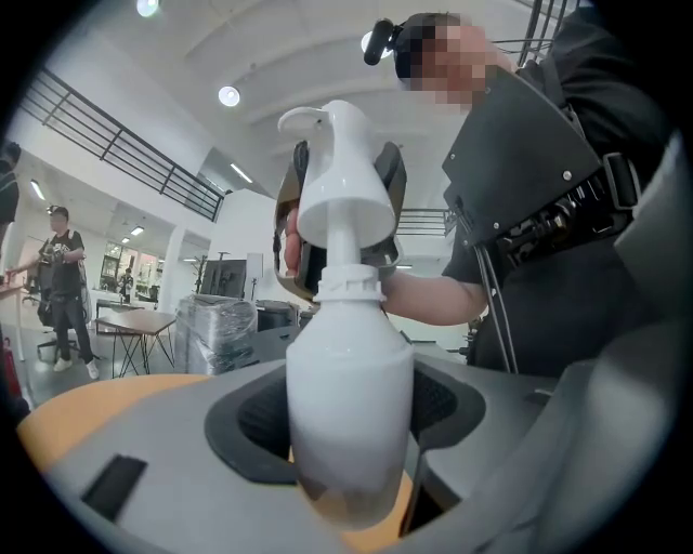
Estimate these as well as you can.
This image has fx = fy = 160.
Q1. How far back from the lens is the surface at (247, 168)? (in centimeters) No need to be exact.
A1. approx. 548 centimeters

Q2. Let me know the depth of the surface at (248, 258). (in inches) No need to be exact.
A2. approx. 126 inches

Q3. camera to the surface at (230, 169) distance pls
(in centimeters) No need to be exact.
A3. approx. 547 centimeters

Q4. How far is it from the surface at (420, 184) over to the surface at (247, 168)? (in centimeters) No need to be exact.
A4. approx. 792 centimeters

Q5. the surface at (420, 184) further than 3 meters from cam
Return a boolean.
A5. true

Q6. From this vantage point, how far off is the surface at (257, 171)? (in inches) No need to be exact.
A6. approx. 234 inches

